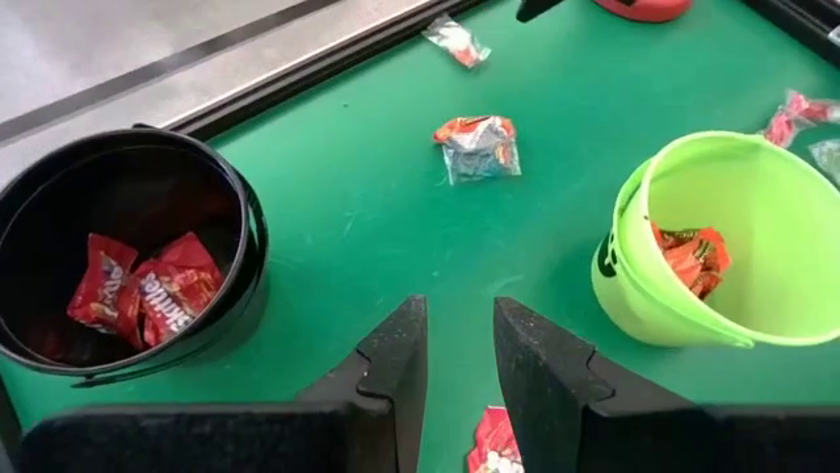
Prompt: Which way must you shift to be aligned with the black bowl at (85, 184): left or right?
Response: Left.

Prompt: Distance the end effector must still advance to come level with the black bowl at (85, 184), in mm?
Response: 171 mm.

